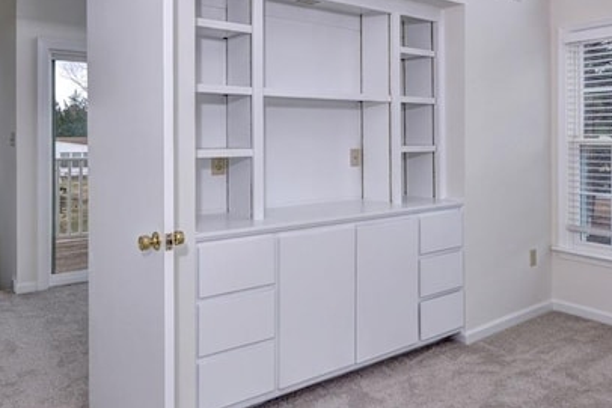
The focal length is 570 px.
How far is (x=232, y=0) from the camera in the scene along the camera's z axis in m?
2.79

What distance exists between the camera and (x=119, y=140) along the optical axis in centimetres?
224

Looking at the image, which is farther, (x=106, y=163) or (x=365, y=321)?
(x=365, y=321)

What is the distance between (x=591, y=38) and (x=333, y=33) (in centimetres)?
183

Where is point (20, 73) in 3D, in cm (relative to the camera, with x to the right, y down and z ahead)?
(-235, -108, 466)

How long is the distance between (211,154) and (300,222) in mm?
532

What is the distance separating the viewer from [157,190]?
2.01 metres

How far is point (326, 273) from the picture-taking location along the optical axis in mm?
2859

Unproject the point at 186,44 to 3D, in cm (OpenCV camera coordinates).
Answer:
(-50, -66, 233)

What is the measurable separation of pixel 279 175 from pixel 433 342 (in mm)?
1403

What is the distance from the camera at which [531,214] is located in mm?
4012

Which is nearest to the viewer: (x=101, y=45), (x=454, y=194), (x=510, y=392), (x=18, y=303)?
(x=101, y=45)

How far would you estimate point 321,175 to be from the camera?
135 inches

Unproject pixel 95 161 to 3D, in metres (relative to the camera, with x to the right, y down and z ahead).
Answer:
(-0.90, -0.18, 2.45)

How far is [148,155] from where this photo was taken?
204cm

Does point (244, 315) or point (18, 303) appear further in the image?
point (18, 303)

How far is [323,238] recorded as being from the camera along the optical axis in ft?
9.28

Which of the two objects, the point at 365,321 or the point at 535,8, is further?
the point at 535,8

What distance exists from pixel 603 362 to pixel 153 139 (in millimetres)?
2769

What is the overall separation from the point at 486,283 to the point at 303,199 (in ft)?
4.45

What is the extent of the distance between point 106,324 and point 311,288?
37.1 inches

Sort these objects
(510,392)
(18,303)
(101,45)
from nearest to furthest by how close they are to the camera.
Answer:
(101,45)
(510,392)
(18,303)

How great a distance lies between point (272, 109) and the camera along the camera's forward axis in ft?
10.4
